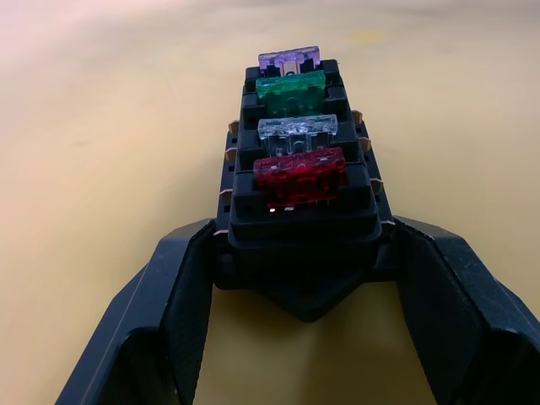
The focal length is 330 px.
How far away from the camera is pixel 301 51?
122 mm

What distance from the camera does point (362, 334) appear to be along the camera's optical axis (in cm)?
8.8

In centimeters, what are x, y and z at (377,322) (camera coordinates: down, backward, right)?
(3.3, -9.0, 2.9)

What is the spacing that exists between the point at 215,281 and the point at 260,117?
5.5cm

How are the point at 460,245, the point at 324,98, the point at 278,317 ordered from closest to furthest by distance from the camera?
1. the point at 460,245
2. the point at 278,317
3. the point at 324,98

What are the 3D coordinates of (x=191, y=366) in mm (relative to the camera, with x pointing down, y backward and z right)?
(34, -68, -16)

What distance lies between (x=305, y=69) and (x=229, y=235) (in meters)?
0.073

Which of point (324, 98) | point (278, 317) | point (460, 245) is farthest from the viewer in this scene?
point (324, 98)

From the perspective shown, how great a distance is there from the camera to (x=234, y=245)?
0.079m

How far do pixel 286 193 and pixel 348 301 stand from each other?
0.038 meters

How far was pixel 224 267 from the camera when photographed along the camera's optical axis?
86 millimetres

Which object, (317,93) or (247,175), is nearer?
(247,175)

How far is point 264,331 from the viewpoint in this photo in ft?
0.295

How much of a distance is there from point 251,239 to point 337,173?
0.025 metres

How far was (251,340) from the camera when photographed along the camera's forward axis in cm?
8.8

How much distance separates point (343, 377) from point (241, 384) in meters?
0.024

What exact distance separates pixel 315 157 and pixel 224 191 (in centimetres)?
3.1

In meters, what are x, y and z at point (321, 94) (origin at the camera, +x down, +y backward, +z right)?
(-0.035, -0.111, 0.017)

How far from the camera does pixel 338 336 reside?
3.47 inches

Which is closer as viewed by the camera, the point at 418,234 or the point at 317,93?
the point at 418,234

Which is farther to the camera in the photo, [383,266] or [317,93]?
[317,93]

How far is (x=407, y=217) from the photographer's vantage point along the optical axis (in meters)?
0.109

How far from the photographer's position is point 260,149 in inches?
3.69
